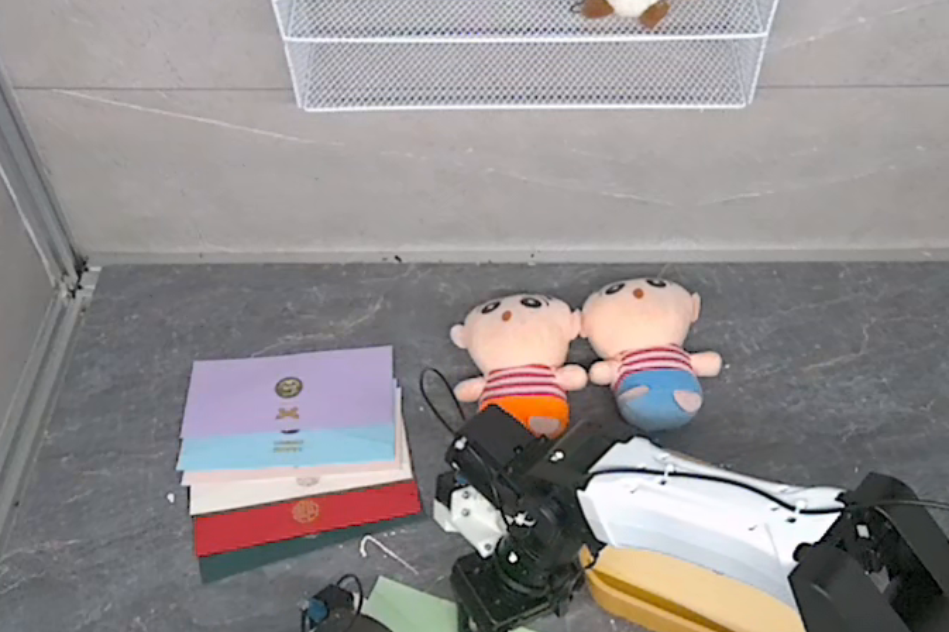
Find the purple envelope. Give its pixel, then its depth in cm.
(305, 391), 111.1 cm
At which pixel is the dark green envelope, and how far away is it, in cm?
(234, 562), 98.2 cm
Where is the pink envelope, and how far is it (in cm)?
(298, 470), 103.5 cm
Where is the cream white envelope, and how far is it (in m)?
(215, 491), 1.020 m
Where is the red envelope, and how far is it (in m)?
(212, 533), 0.995 m
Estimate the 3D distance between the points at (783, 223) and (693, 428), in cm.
33.1
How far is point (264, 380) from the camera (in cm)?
111.7
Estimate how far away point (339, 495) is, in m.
1.00
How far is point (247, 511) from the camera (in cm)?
99.1
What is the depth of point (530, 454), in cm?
78.5
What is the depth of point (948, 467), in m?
1.05
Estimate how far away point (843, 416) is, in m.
1.09
